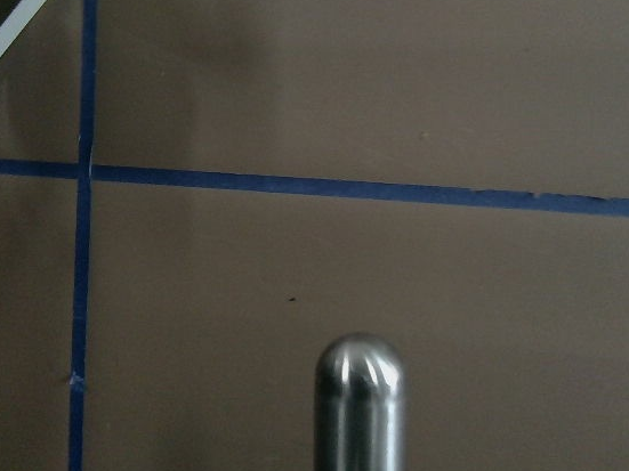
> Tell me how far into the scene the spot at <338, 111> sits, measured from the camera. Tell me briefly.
The spot at <338, 111> is at a depth of 301 mm.
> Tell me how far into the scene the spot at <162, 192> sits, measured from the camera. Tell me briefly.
The spot at <162, 192> is at a depth of 322 mm.
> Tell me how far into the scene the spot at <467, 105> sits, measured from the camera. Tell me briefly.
The spot at <467, 105> is at a depth of 289 mm.
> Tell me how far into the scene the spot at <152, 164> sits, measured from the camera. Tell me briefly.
The spot at <152, 164> is at a depth of 322 mm.
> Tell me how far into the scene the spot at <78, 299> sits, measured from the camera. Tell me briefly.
The spot at <78, 299> is at a depth of 335 mm.
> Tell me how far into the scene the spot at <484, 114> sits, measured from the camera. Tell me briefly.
The spot at <484, 114> is at a depth of 288 mm.
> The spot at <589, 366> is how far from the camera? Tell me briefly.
From the lens, the spot at <589, 366> is about 284 mm away.
